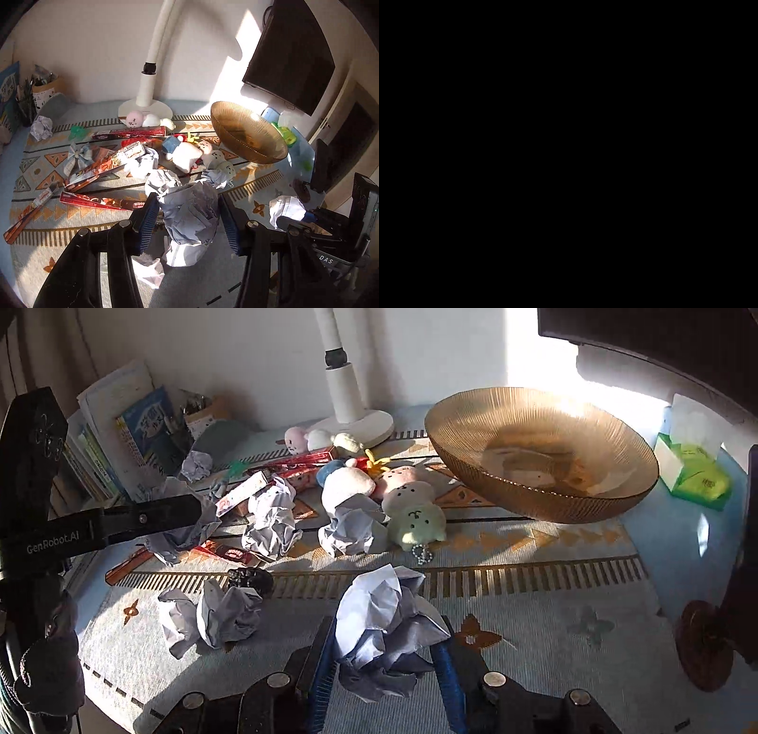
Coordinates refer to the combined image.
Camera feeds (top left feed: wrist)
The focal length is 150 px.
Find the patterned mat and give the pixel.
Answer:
[71,236]

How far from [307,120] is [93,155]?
5.728 ft

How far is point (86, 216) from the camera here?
0.559ft

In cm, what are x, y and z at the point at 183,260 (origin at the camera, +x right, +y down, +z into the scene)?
(-0.6, 12.3, 14.4)

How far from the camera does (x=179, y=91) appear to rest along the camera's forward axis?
1.598 feet

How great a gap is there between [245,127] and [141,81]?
0.383 m

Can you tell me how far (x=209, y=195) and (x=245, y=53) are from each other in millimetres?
593

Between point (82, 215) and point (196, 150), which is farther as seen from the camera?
point (196, 150)

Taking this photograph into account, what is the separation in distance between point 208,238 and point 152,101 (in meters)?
0.402

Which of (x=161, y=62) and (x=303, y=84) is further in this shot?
(x=303, y=84)

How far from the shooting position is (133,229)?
7.0cm

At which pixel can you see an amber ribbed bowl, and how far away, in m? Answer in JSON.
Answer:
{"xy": [249, 140], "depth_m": 0.466}

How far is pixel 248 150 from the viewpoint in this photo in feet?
0.969

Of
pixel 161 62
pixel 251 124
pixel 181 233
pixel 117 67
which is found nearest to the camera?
pixel 181 233

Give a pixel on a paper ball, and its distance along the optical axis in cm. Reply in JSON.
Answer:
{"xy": [190, 213], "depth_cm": 9.3}

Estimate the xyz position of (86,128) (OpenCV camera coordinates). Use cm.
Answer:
(-25.1, -7.4, 29.2)

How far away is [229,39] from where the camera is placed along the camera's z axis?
37.6 cm

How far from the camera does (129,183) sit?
0.238 metres

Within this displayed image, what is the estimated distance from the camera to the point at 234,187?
11.83 inches

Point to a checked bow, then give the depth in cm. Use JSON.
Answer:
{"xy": [78, 156], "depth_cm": 20.4}

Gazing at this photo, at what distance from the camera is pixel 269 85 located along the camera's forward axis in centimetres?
46.7
